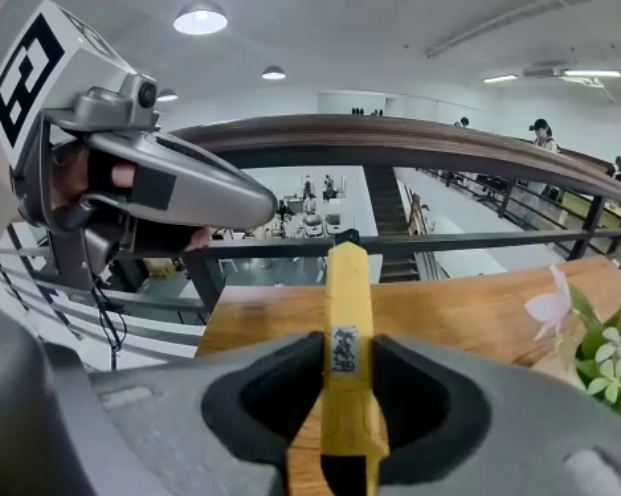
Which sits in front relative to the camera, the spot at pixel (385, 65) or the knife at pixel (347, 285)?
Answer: The knife at pixel (347, 285)
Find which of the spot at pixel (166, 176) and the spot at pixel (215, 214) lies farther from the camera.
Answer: The spot at pixel (215, 214)
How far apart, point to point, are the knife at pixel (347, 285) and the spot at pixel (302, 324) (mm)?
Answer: 132 millimeters
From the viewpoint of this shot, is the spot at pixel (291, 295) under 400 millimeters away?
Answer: Yes
